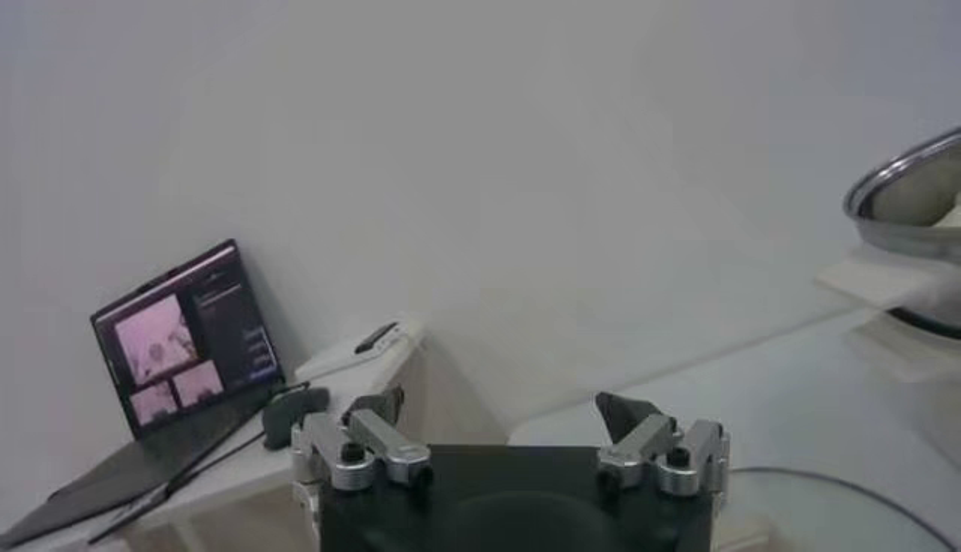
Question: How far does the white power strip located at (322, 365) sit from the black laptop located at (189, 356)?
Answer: Best guess: 0.286 m.

